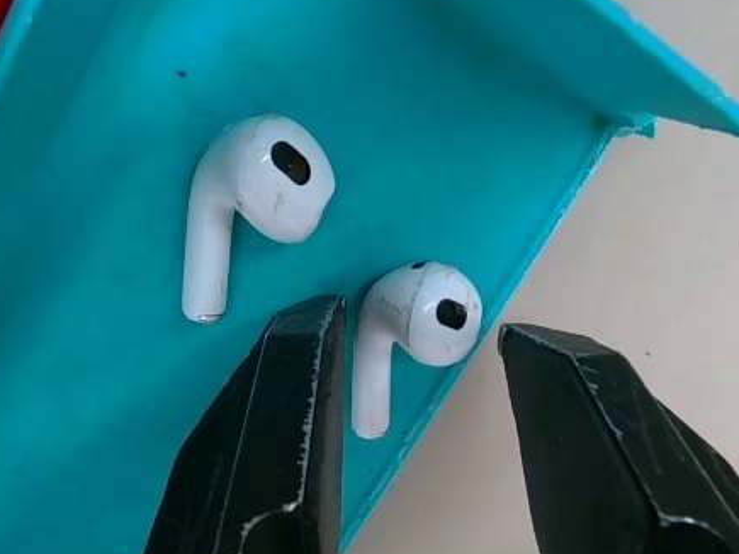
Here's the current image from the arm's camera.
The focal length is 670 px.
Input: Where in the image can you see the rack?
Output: not in frame
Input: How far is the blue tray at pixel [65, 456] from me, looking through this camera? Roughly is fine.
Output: 11 cm
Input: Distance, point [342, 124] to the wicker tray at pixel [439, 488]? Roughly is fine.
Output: not in the image
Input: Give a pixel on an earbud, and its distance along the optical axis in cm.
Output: [411, 327], 10 cm
